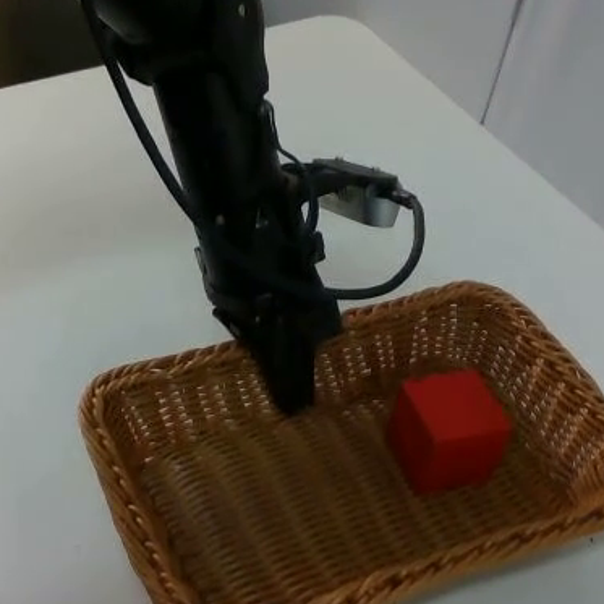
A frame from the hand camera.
Moving the red block at column 449, row 429 which way, left or right, would make it more off-centre in the picture? Right.
If the red block at column 449, row 429 were pushed directly away from the centre of the photo, which way would it move in the image, right or left? Right.
